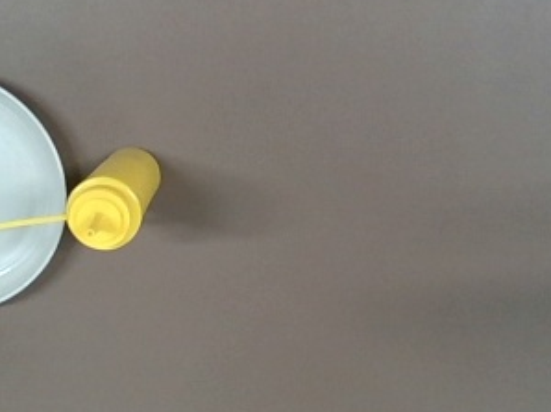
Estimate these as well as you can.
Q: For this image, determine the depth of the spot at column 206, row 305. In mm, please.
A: 607 mm, roughly.
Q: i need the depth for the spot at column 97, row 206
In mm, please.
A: The camera is 432 mm from the spot at column 97, row 206.
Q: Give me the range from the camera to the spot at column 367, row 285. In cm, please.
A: 61.0 cm from the camera.
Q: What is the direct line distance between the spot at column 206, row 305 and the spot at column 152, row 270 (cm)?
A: About 5.4 cm.
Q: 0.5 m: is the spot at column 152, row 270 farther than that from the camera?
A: yep
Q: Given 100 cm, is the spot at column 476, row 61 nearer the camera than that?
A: yep
